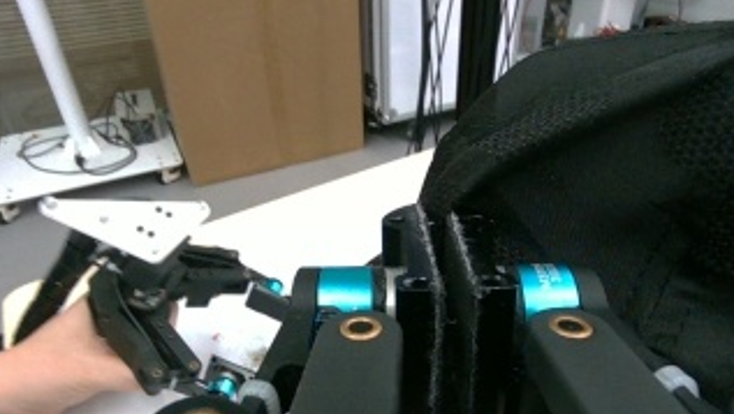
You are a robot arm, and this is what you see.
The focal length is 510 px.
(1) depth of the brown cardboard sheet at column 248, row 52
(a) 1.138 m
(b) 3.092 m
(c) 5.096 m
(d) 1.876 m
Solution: d
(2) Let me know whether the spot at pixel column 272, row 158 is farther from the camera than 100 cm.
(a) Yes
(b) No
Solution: a
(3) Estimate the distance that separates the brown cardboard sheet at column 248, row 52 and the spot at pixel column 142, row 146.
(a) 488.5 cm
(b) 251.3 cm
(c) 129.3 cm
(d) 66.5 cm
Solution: d
